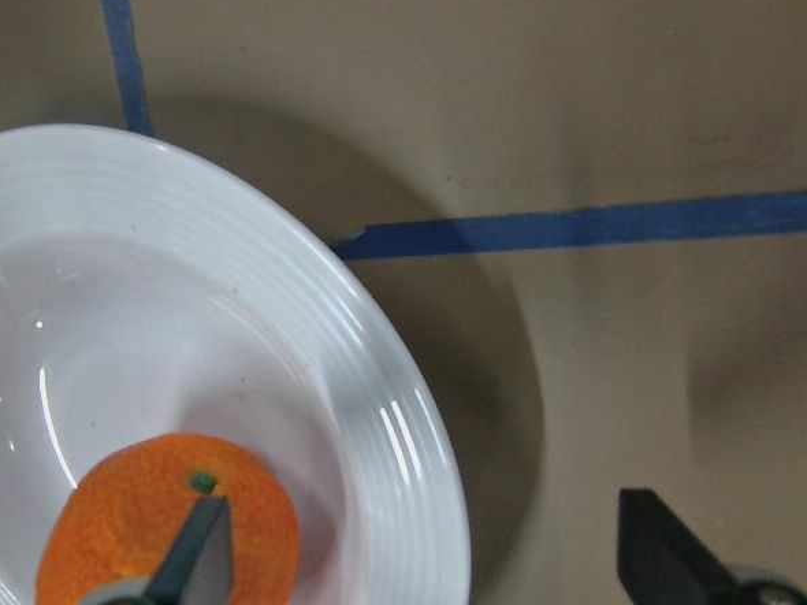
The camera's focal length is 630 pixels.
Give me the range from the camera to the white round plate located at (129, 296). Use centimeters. 20.0
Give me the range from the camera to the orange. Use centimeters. 16.7
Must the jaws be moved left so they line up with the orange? Yes.
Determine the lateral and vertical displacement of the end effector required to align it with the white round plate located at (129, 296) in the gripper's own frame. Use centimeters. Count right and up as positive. (-8.9, 4.9)
